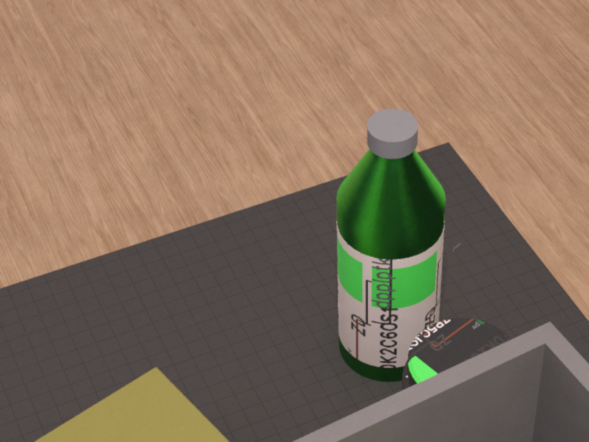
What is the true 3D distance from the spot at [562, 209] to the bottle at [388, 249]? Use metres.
around 1.547 meters
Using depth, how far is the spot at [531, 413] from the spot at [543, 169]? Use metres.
around 1.744 meters
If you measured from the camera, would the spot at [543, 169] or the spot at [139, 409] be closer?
the spot at [139, 409]
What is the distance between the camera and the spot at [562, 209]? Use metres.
around 2.404 meters
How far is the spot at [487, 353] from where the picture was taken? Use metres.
around 0.722 meters
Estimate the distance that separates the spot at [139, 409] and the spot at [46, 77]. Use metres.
around 1.853 meters
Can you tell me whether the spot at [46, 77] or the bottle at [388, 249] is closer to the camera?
the bottle at [388, 249]
